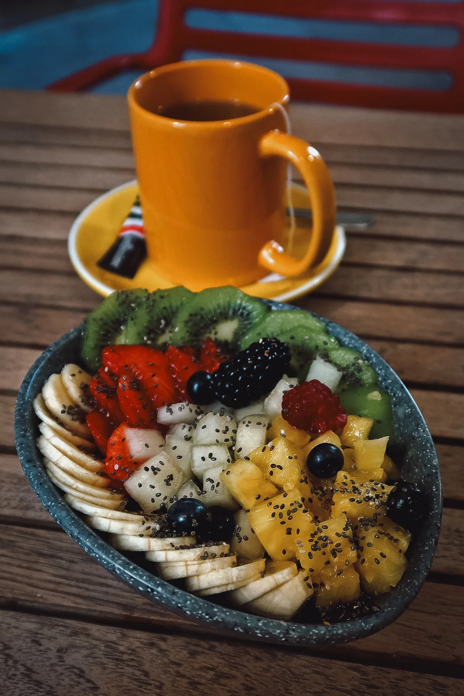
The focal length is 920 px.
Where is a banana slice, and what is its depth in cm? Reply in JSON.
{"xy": [149, 543], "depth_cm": 33.9}
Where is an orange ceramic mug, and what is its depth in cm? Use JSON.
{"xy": [222, 174], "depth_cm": 43.7}
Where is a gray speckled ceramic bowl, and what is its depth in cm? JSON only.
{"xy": [202, 608], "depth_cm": 31.7}
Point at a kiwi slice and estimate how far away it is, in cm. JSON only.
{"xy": [218, 317], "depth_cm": 42.5}
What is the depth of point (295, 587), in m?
0.330
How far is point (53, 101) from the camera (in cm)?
67.1
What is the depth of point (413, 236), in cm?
53.6
